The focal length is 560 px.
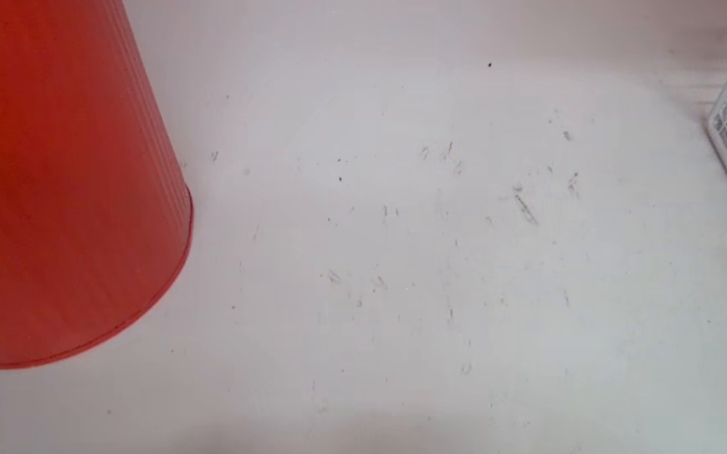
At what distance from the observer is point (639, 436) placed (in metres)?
0.173

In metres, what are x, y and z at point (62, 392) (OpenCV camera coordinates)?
(-0.099, 0.052, 0.187)

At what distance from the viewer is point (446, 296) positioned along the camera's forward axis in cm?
20.9

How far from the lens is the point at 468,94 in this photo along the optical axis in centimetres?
28.8

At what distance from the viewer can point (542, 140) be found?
265 mm

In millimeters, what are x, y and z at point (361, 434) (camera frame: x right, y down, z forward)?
(0, 62, 176)

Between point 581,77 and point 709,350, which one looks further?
point 581,77

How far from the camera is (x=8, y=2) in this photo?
0.131 metres

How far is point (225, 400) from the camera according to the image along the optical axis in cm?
18.4

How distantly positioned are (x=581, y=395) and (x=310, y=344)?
9.4 centimetres

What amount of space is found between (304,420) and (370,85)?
171mm

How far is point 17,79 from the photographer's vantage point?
5.45 inches

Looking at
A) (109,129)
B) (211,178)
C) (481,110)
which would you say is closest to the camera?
(109,129)

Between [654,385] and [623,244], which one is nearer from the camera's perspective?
[654,385]

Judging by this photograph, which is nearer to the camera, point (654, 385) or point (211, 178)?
point (654, 385)

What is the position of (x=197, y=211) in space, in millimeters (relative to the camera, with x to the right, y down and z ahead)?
(-69, -5, 238)

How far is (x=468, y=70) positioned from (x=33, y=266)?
8.70 inches

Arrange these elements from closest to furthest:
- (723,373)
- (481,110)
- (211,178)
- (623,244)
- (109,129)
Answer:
(109,129)
(723,373)
(623,244)
(211,178)
(481,110)

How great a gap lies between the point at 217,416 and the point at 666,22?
32.0 centimetres

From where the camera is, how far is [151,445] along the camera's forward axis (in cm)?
17.5

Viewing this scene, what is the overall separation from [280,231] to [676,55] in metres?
0.238

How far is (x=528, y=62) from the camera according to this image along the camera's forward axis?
1.002 feet

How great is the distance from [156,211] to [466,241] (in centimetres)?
11.7
